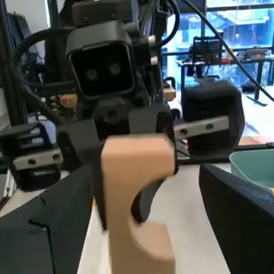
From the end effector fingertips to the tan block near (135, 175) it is 0.8 cm.
